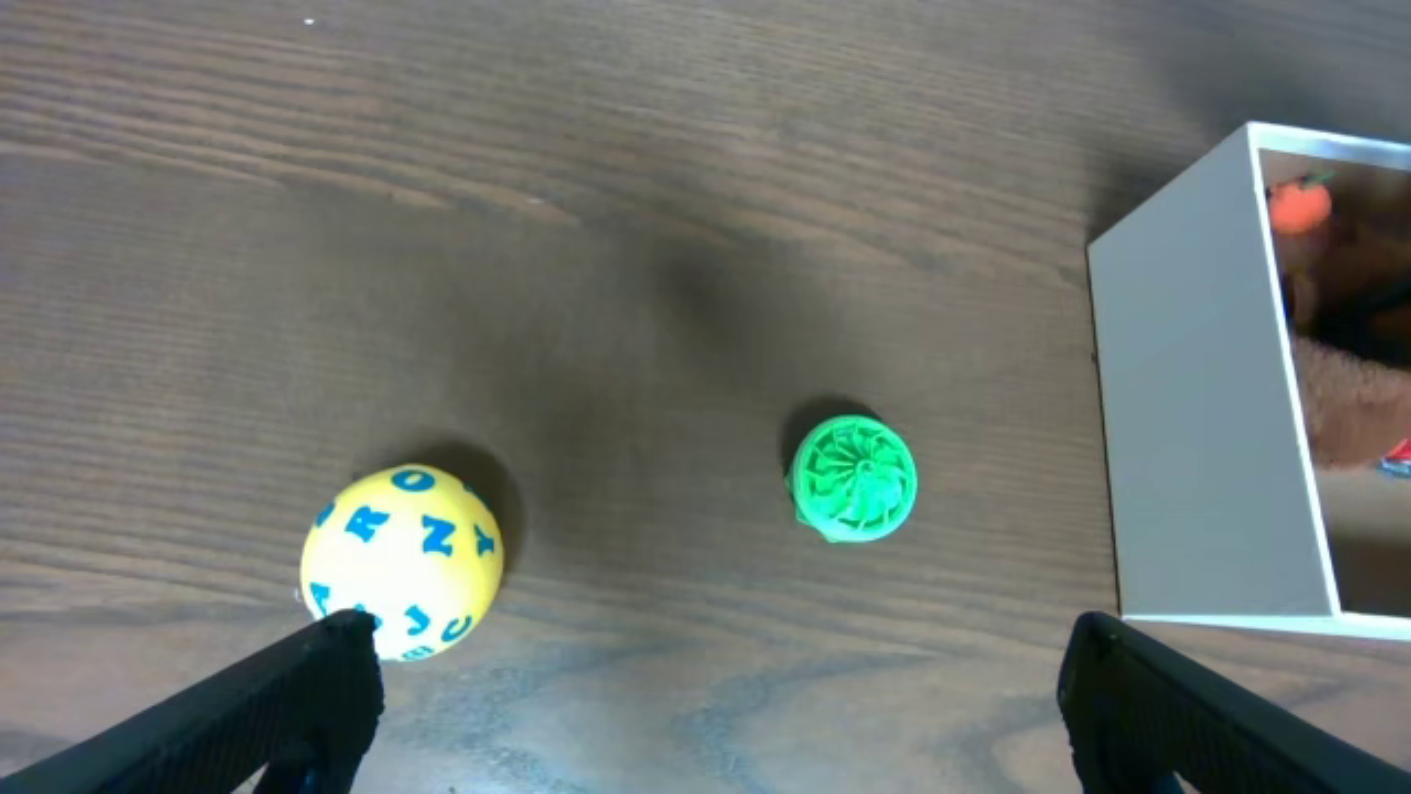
Checking: how far is the lettered ball located at (404, 550) from my camera right now in cm?
=> 22.8 cm
the green round toy located at (854, 466), width
Use cm.
=> 5.2 cm
Give me the depth of the small orange fruit located at (1301, 199). Use cm.
=> 29.8 cm
I want to know how far the green round toy located at (854, 466) is from the camera. Use cm.
=> 29.2 cm
